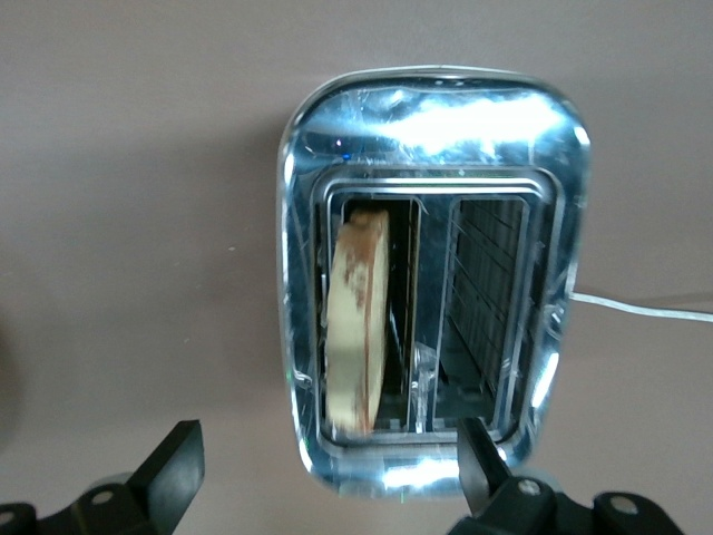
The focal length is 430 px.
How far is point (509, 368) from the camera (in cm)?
24.7
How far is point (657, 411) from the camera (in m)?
0.479
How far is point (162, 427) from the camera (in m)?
0.464
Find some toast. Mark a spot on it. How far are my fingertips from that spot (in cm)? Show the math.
Where the fingertips would meet: at (330, 426), depth ~ 16.4 cm
Toast: at (359, 323), depth ~ 18.2 cm
Forward = object depth - fingertip depth = 18.2 - 16.4 = 1.8 cm
Right of the fingertips ~ 1.1 cm
Down from the fingertips ~ -3.7 cm
Total distance = sqrt(forward**2 + right**2 + down**2) = sqrt(1.8**2 + 1.1**2 + (-3.7)**2) = 4.3 cm
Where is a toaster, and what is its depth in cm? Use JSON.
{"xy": [435, 124], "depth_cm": 18.9}
